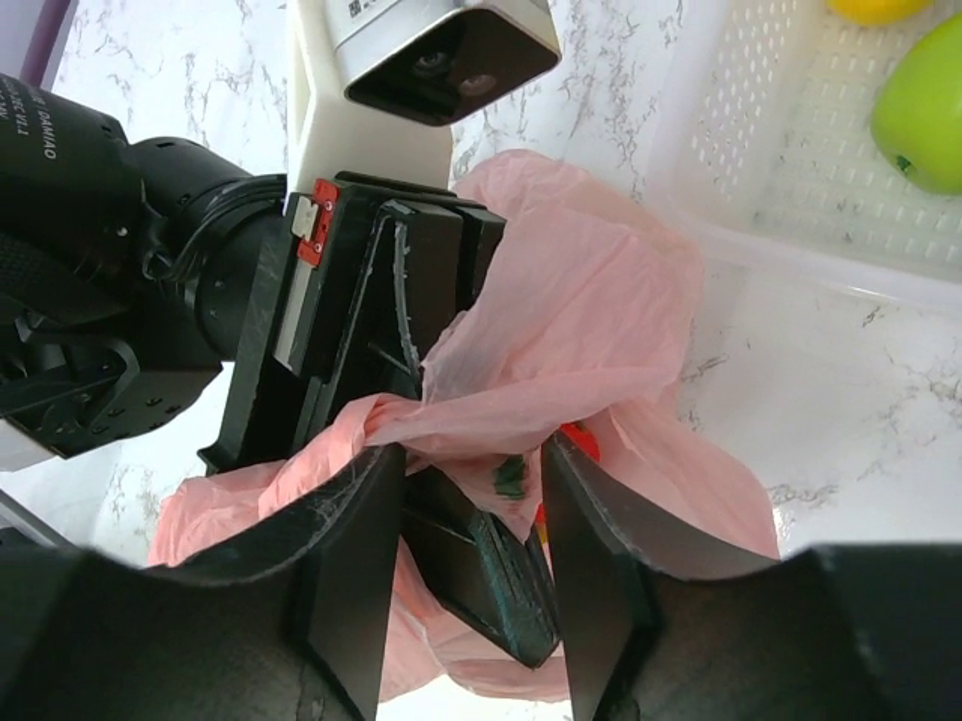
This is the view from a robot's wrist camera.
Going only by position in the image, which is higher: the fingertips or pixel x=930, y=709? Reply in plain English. The fingertips are higher in the image.
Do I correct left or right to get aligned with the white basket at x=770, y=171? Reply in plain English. In the photo, the white basket is found to the right of the gripper.
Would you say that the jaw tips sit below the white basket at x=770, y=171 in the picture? Yes.
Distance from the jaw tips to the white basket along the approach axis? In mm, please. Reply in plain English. In the pointing direction, the distance still to close between the jaws and the white basket is 228 mm.
